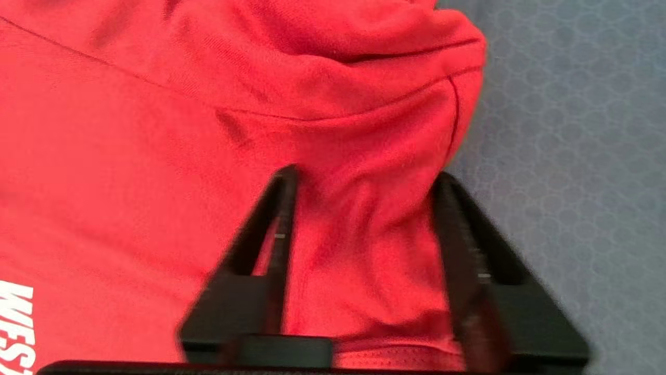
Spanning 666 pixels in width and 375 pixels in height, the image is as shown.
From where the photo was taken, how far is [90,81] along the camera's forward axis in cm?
12.4

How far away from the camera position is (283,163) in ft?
0.368

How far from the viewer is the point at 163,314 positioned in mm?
137

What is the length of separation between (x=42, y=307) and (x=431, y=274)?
0.578 ft

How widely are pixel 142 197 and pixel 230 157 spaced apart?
0.042 meters

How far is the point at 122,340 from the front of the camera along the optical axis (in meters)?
0.143

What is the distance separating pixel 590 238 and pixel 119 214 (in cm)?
18.3

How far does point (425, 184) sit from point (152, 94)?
0.328ft

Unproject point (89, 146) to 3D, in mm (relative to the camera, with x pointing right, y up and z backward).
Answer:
(-95, 16, -129)

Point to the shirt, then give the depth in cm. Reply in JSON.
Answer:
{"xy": [364, 103], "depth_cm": 10.0}

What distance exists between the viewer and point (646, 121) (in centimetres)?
11.3

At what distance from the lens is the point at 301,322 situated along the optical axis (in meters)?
0.119

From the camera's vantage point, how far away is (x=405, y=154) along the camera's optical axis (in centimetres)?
10.0

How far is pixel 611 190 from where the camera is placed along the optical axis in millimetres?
120

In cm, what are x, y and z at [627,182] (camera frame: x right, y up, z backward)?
(10.5, 0.2, -11.8)
